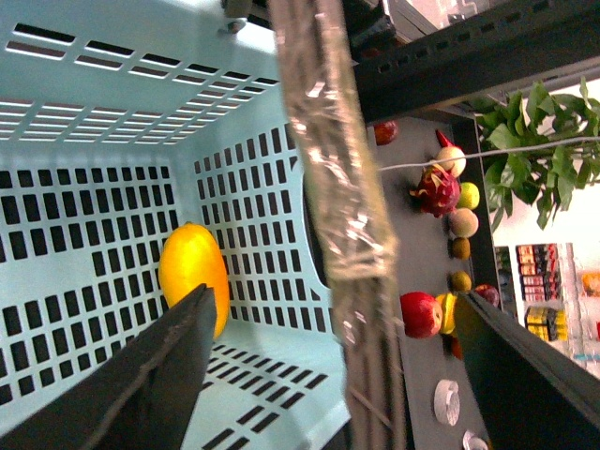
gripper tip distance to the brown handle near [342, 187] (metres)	0.034
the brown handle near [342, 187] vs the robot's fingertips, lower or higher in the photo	higher
